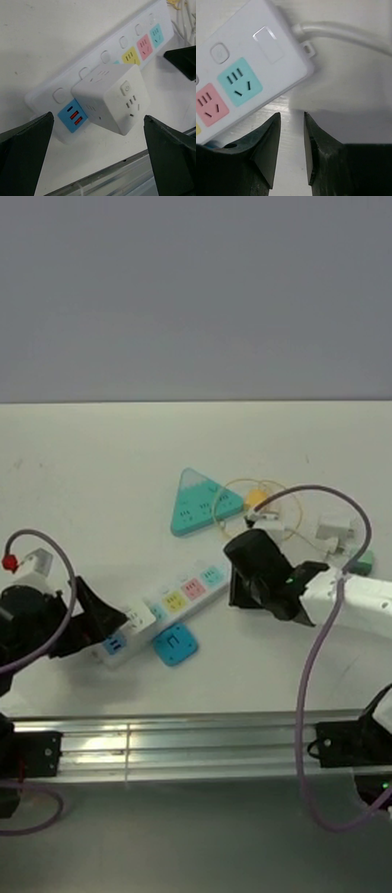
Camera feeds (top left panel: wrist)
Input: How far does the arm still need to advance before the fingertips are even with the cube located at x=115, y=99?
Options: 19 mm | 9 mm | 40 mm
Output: 19 mm
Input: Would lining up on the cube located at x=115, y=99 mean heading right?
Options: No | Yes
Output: Yes
